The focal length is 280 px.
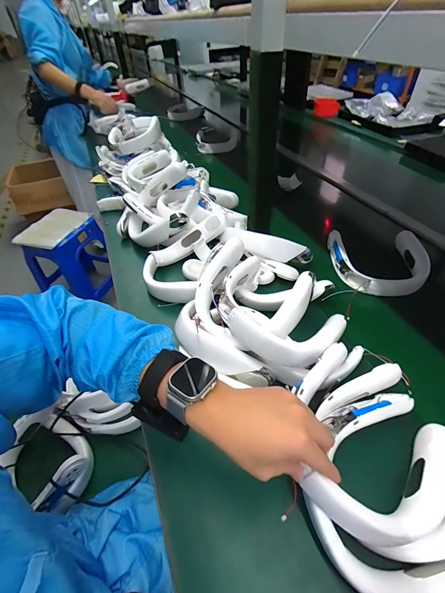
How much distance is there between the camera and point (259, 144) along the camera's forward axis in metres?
0.551

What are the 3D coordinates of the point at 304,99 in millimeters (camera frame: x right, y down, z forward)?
(468, -1124, 1613)

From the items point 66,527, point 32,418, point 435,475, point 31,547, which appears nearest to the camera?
point 31,547

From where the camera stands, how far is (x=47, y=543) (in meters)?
0.240

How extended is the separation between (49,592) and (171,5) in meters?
1.341

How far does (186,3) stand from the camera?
2.867ft

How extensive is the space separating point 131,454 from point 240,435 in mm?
483

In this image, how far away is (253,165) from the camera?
1.916ft

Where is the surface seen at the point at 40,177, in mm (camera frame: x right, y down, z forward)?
(-1448, -949, 2258)

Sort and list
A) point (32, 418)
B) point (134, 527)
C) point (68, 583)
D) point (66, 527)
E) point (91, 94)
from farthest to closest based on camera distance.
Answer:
point (91, 94)
point (32, 418)
point (134, 527)
point (66, 527)
point (68, 583)

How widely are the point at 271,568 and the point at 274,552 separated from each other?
1.4 centimetres

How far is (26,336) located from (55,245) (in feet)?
4.132

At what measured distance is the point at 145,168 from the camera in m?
0.942

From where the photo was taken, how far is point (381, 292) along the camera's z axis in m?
0.611

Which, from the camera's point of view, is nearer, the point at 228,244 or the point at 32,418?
the point at 228,244

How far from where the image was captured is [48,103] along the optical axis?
175.8 centimetres

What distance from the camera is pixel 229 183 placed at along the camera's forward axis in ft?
4.166

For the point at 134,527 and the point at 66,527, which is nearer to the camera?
the point at 66,527

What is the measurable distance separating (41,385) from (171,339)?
141 mm

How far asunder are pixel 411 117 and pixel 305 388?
1721 mm

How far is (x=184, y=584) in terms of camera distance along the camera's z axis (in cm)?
31.4

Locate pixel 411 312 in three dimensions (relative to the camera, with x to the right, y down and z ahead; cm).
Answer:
(91.8, 7.6, 136.9)

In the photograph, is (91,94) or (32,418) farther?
(91,94)
